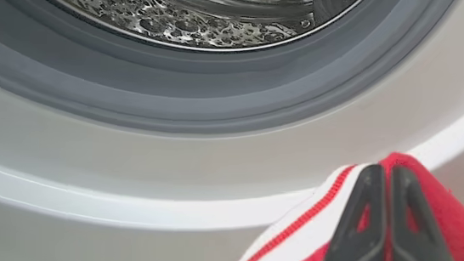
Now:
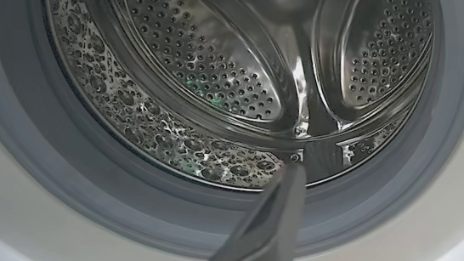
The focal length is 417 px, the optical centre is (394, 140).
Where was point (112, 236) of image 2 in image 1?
[80, 122]
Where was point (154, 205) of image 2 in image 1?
[120, 77]
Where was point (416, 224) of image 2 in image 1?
[459, 43]
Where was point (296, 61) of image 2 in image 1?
out of view
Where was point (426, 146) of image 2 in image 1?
out of view
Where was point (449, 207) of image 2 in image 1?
out of view
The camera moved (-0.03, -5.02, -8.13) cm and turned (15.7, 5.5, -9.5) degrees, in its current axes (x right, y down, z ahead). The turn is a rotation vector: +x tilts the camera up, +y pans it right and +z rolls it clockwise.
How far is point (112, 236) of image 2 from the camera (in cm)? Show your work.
In image 1: (80, 122)
Lens distortion: too large to triangulate
Depth by eye ≈ 30.1 cm
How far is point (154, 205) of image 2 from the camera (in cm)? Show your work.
In image 1: (120, 77)
Lens distortion: too large to triangulate
Depth by eye ≈ 31.5 cm
